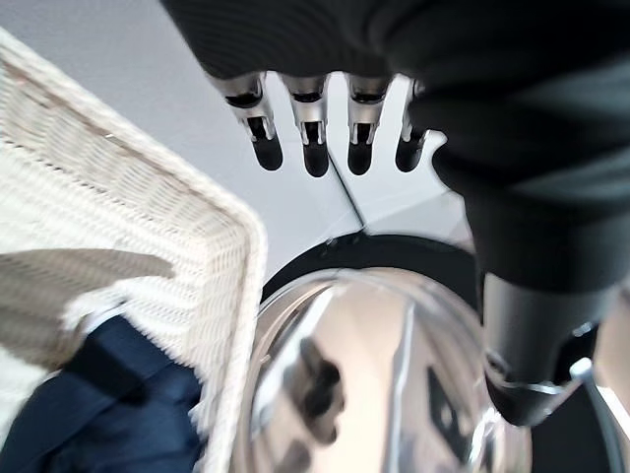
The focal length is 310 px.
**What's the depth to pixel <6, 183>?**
22.8 cm from the camera.

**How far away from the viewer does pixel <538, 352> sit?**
Maybe 7.4 cm.

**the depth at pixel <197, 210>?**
Around 29.9 cm.

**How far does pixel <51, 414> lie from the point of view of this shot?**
Somewhere near 19.2 cm.

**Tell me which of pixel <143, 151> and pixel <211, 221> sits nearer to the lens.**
It looks like pixel <143, 151> is nearer.

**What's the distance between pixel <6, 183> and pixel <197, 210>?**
I get 13.5 cm.

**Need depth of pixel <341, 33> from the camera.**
That's 6.5 cm.

